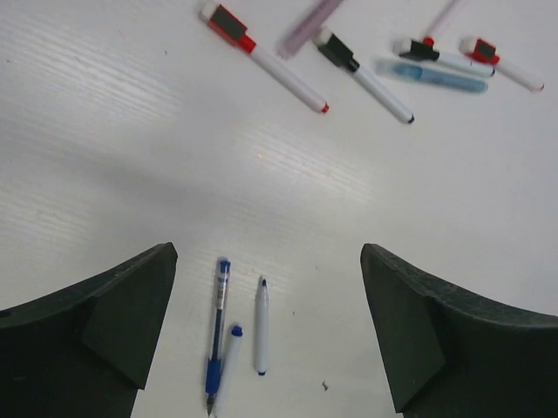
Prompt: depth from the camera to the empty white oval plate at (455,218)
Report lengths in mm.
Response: I don't see an empty white oval plate.

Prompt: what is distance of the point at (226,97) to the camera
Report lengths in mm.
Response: 240 millimeters.

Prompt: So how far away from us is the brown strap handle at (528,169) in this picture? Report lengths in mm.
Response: The camera can't see the brown strap handle from here.

